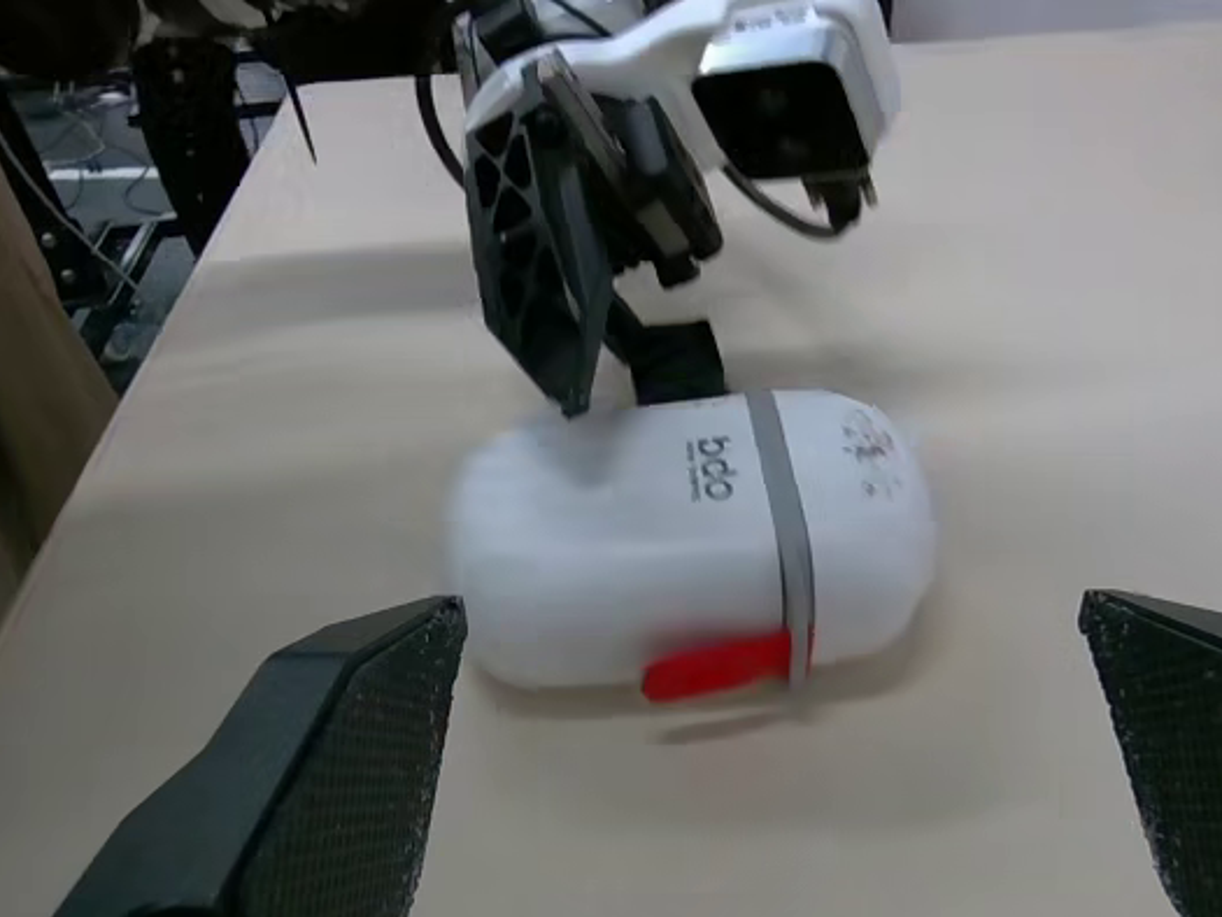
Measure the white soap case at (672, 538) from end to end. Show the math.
Actual size ≈ 11.0 cm
Opposite edges: (449, 548), (935, 528)
Size in pixels = √((935 − 449)² + (548 − 528)²) = 486 px
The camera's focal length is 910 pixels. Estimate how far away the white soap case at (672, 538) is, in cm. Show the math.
Distance from the camera = focal length × actual size / size in pixels = 910 × 11.0 / 486 = 20.6 cm
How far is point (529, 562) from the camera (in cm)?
19.6
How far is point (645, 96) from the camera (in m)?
0.239
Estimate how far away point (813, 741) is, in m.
0.188
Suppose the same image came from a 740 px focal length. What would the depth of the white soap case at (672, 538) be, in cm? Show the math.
Distance from the camera = focal length × actual size / size in pixels = 740 × 11.0 / 486 = 16.7 cm
